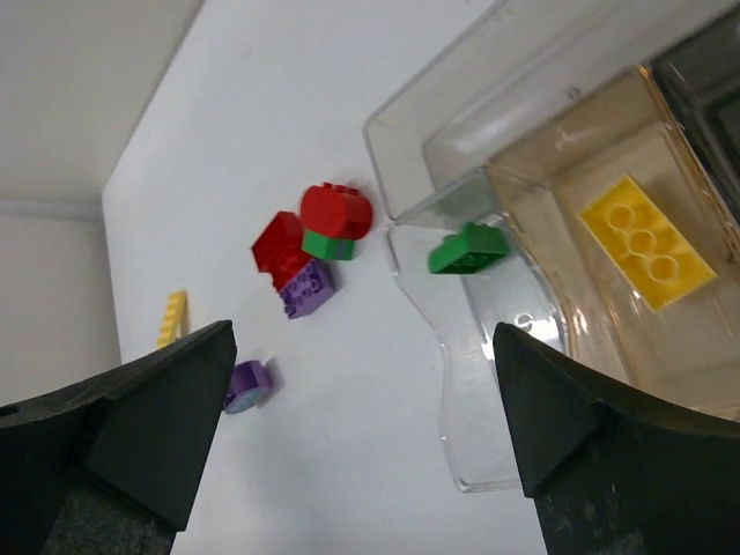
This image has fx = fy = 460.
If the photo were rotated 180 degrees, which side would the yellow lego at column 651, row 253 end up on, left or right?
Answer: left
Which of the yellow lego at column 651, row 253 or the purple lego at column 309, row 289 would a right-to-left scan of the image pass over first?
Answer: the yellow lego
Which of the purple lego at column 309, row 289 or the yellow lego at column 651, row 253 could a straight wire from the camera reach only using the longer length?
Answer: the purple lego
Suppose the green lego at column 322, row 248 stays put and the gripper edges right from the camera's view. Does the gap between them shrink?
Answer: no
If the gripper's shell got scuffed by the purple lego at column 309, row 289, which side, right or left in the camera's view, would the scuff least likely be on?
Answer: right
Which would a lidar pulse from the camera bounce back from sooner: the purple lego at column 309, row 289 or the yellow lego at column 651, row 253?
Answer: the yellow lego
